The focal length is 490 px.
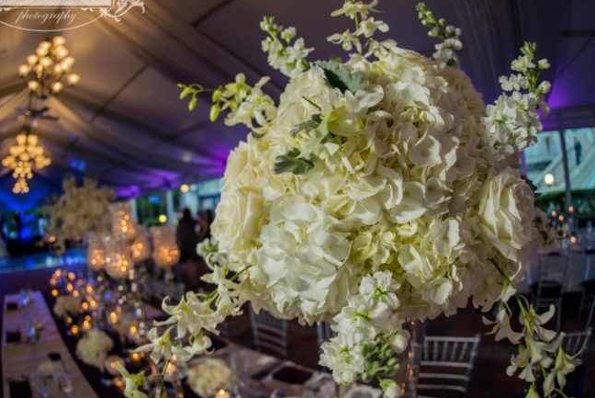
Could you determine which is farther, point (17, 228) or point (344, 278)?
point (17, 228)

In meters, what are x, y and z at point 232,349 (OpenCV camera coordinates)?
(-0.37, 0.86, 2.77)

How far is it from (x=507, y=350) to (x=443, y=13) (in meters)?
2.32

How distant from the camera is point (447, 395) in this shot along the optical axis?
12.8ft

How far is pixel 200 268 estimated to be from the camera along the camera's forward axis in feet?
29.0

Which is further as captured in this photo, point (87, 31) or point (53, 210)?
point (53, 210)

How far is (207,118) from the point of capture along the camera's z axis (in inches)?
109

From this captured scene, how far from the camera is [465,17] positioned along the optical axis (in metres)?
1.80

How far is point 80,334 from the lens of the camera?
3.43 m

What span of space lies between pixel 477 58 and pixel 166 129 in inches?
74.0

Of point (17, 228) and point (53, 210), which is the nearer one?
point (17, 228)

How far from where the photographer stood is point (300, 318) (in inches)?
36.2

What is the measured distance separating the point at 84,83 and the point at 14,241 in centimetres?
91

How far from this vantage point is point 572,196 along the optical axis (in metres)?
1.83

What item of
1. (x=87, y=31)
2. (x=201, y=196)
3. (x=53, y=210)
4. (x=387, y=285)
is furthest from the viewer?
(x=201, y=196)

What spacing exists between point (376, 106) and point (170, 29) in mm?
1735

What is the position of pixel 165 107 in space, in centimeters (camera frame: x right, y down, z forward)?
(-77, -53, 280)

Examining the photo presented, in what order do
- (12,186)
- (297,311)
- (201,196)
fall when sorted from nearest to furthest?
1. (297,311)
2. (12,186)
3. (201,196)

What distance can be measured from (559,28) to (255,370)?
200 centimetres

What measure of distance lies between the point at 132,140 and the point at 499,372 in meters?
2.95

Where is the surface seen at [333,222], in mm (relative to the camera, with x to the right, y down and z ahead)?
(54, 35, 727)

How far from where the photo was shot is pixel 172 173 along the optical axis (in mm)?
3661

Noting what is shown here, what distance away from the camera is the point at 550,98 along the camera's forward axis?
169 centimetres
